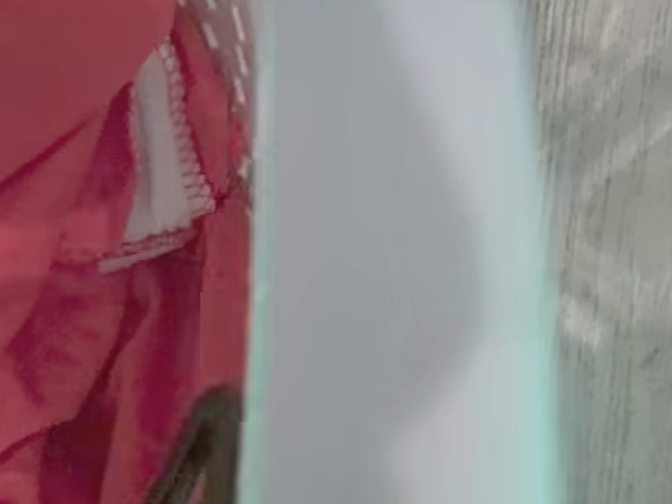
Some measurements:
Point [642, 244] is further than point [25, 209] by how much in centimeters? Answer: 5.2 cm.
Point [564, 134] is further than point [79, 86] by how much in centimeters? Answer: 6.3 cm.
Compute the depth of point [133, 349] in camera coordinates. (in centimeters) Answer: 17.1 cm.
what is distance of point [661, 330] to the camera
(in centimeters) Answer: 19.5 cm.
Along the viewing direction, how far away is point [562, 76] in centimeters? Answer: 19.2 cm.
